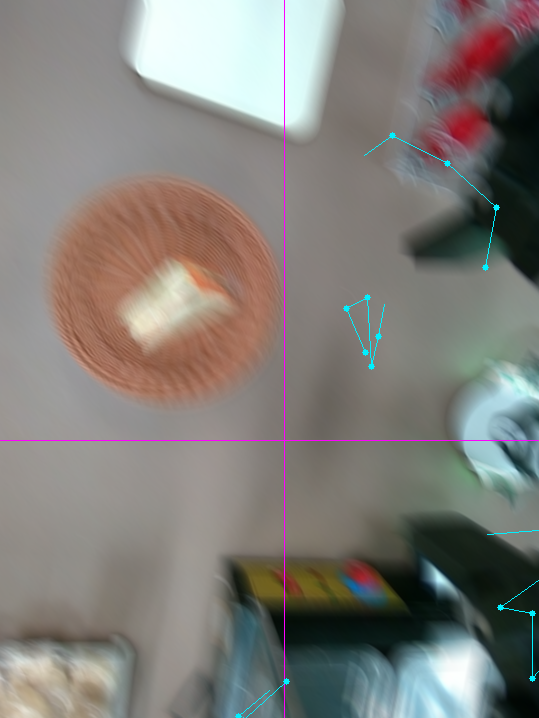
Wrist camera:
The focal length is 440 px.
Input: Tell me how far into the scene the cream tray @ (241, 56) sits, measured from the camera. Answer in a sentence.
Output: The camera depth at the cream tray @ (241, 56) is 24 in.
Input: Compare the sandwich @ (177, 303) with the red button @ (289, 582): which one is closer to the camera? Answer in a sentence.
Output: In the depth comparison of the sandwich @ (177, 303) and the red button @ (289, 582), the closer one is the sandwich.
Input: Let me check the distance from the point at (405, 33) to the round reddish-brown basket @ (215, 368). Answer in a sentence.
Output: The direct distance between the point at (405, 33) and the round reddish-brown basket @ (215, 368) works out to 24 in.
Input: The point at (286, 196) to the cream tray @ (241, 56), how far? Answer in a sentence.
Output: distance from the point at (286, 196) to the cream tray @ (241, 56) is roughly 8 in
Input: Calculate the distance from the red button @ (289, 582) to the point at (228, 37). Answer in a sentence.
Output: The straight-line distance between the red button @ (289, 582) and the point at (228, 37) is 31 in.
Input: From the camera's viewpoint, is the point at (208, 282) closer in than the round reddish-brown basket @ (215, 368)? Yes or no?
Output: yes
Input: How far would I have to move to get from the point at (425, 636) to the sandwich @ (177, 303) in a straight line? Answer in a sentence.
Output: In the real scene, the point at (425, 636) and the sandwich @ (177, 303) are separated by 23 in, point to point.
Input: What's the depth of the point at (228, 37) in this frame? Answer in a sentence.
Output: The distance from the camera to the point at (228, 37) is 24 in.
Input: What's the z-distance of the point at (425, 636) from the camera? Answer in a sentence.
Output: The camera depth at the point at (425, 636) is 24 in.
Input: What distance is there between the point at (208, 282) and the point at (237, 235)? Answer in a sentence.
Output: The distance of the point at (208, 282) from the point at (237, 235) is about 4 in.
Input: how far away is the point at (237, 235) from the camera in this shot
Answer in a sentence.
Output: Judging by eye, the point at (237, 235) is 24 in from the camera.
